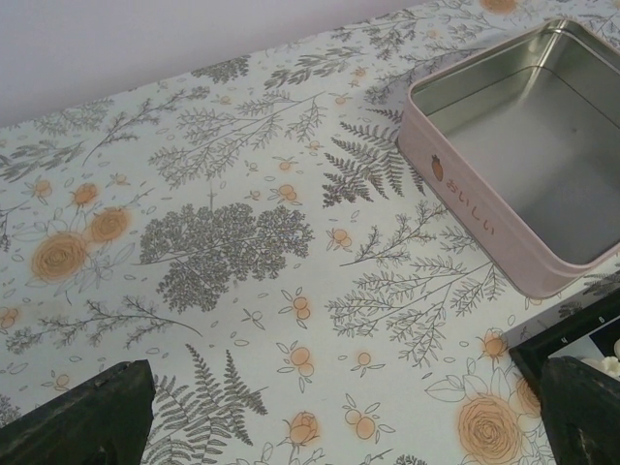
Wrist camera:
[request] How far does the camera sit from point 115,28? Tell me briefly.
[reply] Point 115,28 lies at roughly 364 millimetres from the camera.
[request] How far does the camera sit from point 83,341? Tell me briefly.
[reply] Point 83,341 lies at roughly 294 millimetres from the camera.
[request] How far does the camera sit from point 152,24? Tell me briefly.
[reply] Point 152,24 lies at roughly 372 millimetres from the camera.
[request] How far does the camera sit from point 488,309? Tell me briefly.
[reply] Point 488,309 lies at roughly 289 millimetres from the camera.
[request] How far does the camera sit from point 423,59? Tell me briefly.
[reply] Point 423,59 lies at roughly 408 millimetres from the camera.
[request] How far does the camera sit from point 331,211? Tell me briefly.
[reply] Point 331,211 lies at roughly 332 millimetres from the camera.
